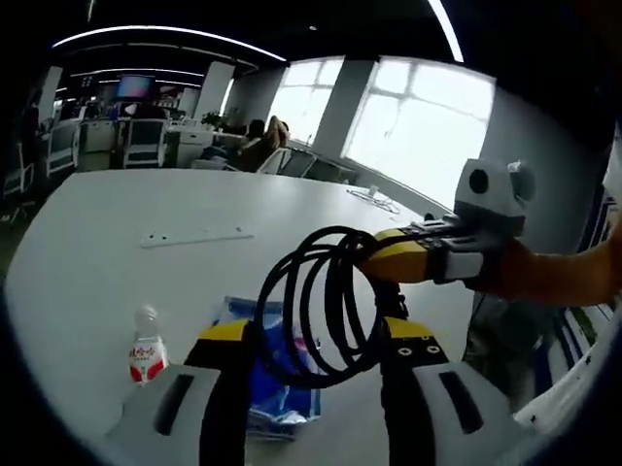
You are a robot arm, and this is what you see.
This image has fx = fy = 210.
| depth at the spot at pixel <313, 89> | 3.2 metres |
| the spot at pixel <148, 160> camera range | 1.6 metres |
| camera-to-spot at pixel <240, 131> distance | 3.3 metres |
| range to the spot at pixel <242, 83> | 4.9 metres |
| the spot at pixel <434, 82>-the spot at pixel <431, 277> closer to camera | the spot at pixel <431, 277> |
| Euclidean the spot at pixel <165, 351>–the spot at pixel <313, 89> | 4.1 metres |
